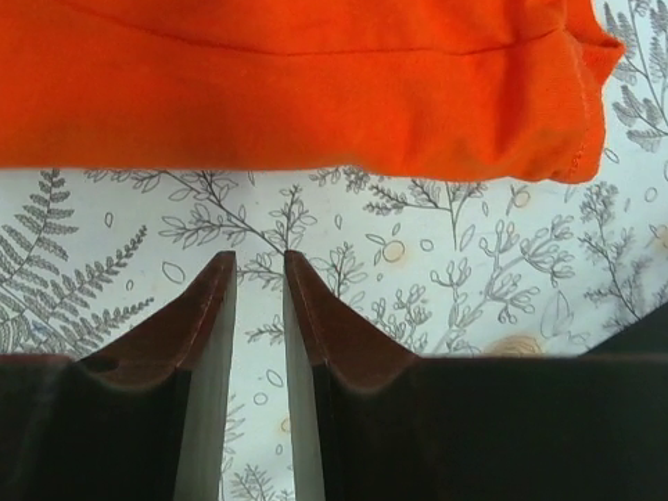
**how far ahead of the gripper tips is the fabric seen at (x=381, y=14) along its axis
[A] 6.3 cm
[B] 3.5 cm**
[A]

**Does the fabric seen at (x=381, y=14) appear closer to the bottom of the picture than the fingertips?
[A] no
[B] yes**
[A]

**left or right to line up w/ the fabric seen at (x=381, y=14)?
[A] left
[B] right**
[B]

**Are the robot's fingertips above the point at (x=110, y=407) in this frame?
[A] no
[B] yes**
[B]

